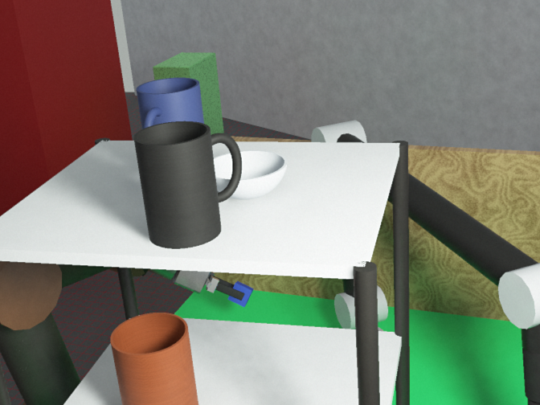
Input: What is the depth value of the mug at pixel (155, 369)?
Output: approximately 85.0 centimetres
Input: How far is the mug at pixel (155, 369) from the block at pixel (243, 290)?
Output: approximately 65.3 centimetres
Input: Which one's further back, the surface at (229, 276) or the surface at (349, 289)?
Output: the surface at (229, 276)
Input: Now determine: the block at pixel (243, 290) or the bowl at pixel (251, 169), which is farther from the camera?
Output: the block
